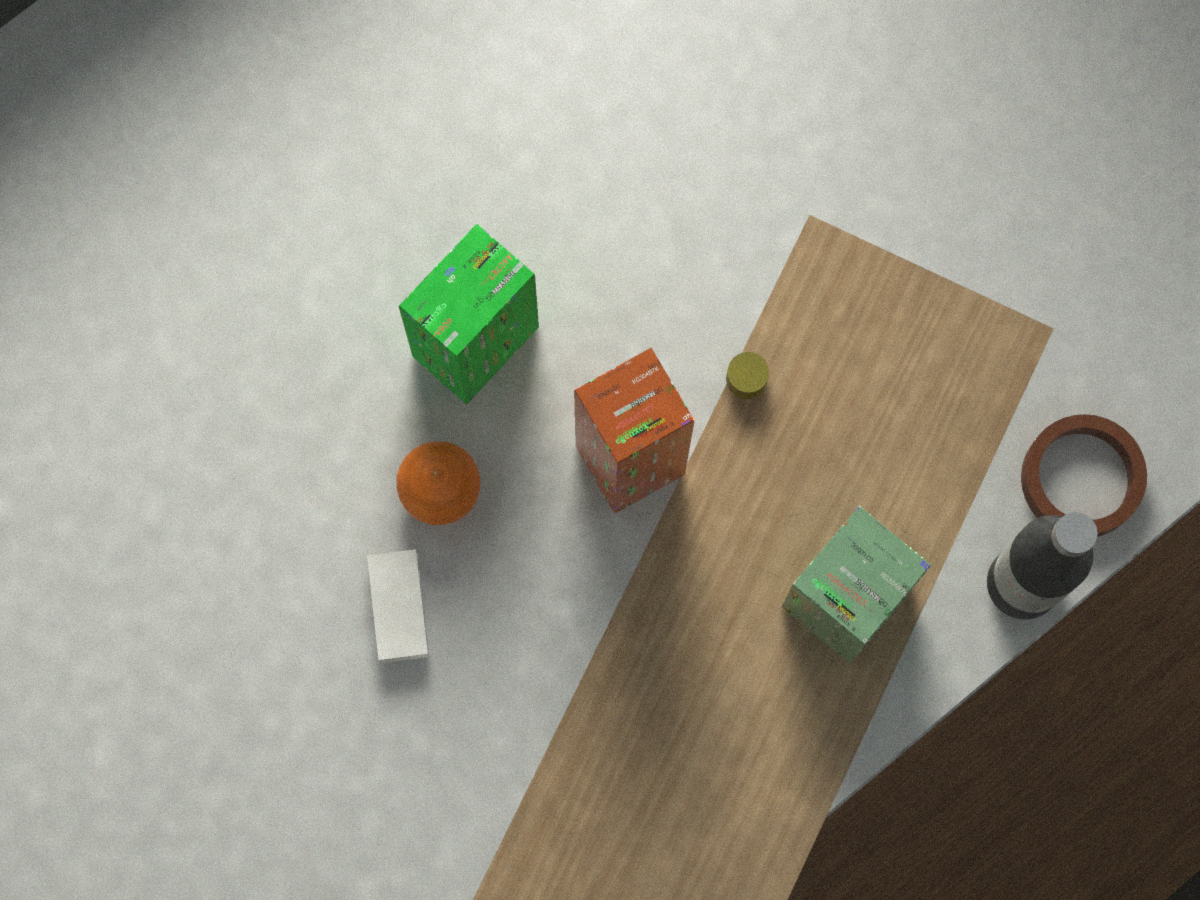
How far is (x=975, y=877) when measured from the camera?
2.949 meters

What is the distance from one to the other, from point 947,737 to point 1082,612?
218 mm

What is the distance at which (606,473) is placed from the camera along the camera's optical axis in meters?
1.992

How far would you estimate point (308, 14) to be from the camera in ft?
7.154

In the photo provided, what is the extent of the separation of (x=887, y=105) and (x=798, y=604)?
0.446 metres

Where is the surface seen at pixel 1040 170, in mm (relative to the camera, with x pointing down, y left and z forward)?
(-234, -368, 2154)

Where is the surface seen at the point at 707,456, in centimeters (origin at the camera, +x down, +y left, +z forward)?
(0.5, -8.8, 210.2)

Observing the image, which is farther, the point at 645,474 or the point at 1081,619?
the point at 1081,619

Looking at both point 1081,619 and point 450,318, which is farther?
point 1081,619

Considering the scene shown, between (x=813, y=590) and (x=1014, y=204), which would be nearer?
(x=813, y=590)

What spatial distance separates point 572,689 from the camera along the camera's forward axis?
81.19 inches

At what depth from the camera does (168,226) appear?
7.025ft

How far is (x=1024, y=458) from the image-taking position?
2.099 metres

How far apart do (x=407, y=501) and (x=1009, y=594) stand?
1.573 ft

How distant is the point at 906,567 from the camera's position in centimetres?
196.7

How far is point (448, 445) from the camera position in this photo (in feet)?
6.737

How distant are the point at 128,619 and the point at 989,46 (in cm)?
86.1

